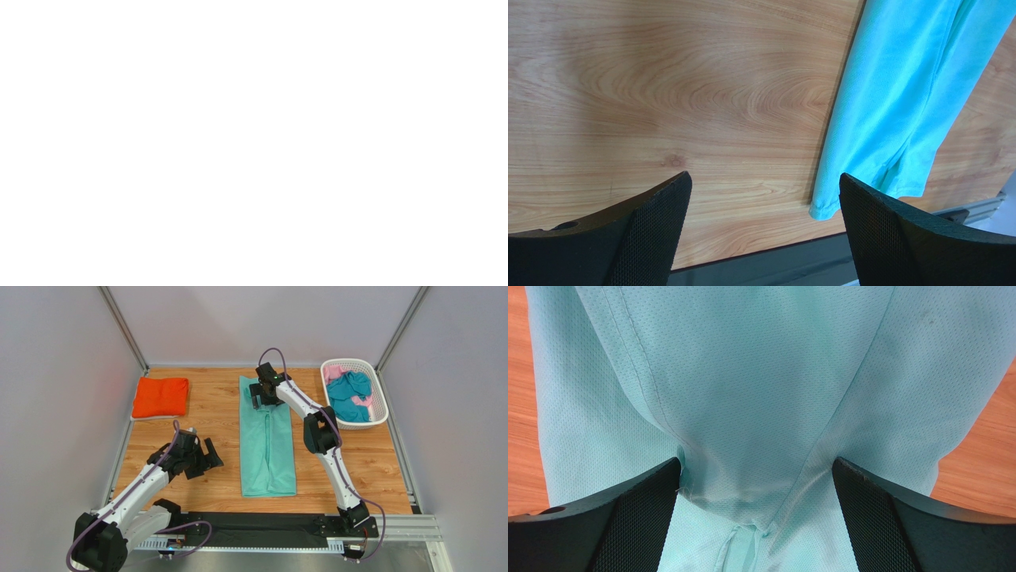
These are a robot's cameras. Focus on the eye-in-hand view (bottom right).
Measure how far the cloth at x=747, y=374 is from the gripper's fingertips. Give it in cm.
Close to 4.9cm.
